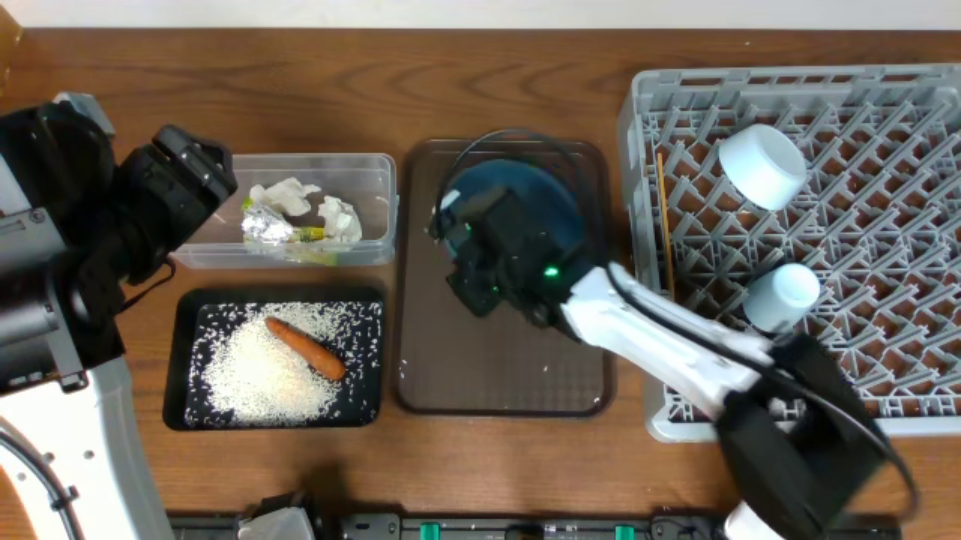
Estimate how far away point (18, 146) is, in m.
0.384
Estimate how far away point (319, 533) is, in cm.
69.6
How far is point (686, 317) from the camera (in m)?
0.526
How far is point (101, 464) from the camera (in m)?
0.353
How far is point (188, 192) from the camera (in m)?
0.490
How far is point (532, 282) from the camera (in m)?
0.633
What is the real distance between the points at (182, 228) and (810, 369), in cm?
45.1
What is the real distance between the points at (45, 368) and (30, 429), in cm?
3.2
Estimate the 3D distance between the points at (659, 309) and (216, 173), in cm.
35.4
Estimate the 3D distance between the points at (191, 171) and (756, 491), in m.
0.464
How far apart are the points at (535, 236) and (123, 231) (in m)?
0.356
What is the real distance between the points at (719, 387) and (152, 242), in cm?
40.4
